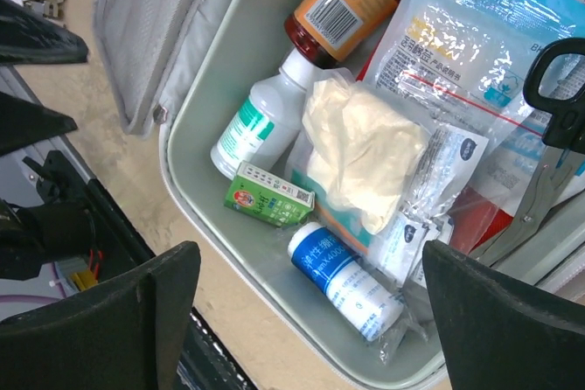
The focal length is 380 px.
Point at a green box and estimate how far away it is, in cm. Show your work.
Location: (262, 195)
Edge pixels: (232, 182), (306, 215)
Apparent span = √((306 − 232)² + (215 − 182)²) = 81 px
True span ≈ 5.4 cm
Depth = focal length × true span / apparent span = 380 × 5.4 / 81 = 25.3 cm
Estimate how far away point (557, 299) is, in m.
0.087
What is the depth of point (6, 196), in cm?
53.1
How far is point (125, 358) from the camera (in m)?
0.091
